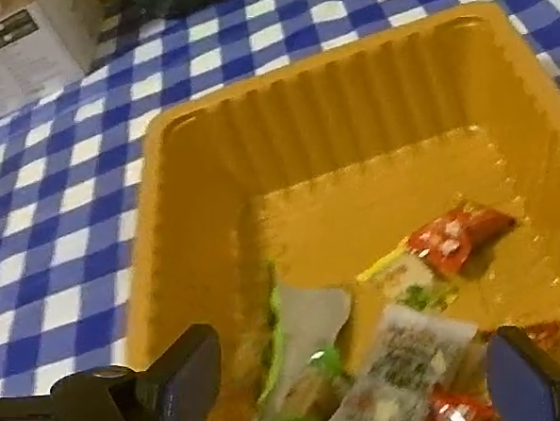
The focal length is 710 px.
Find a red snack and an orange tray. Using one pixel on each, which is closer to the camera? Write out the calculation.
Red snack: at (468, 227), depth ≈ 33.6 cm
Orange tray: at (305, 167), depth ≈ 41.9 cm
Compare the depths: 33.6 < 41.9
Closer: red snack
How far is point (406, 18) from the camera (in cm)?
52.6
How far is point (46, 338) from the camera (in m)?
0.395
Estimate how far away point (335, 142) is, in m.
0.413
